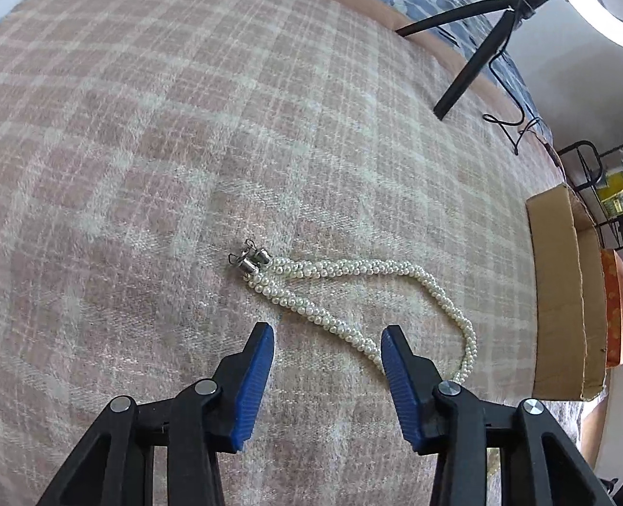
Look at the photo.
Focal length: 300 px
Query: The spot at pixel (239, 36) or the spot at pixel (247, 280), which one's closer?
Result: spot at pixel (247, 280)
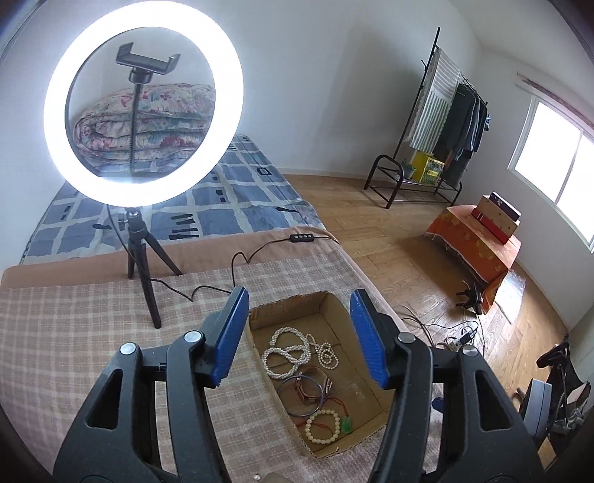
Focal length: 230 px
Query: The spot at pixel (439, 250) or the spot at pixel (490, 298), which one's closer?
Result: spot at pixel (490, 298)
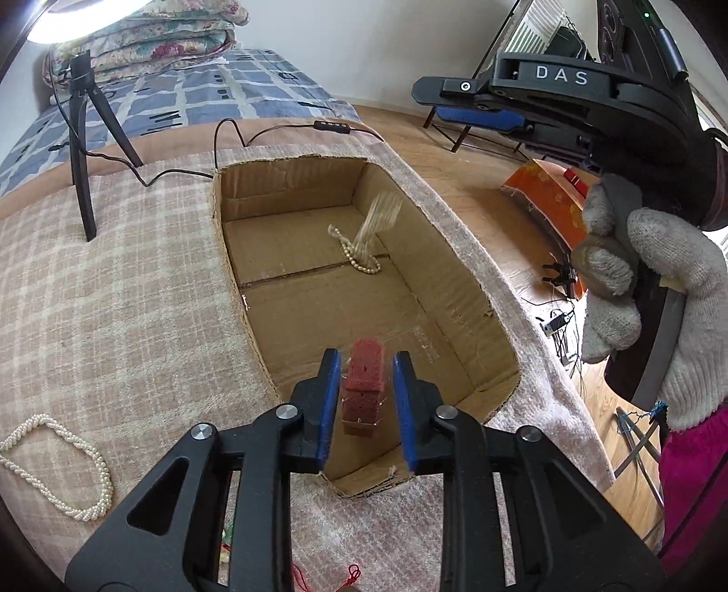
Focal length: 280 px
Query: The spot at pixel (369, 502) or the spot at pixel (465, 170), which one's closer?
Result: spot at pixel (369, 502)
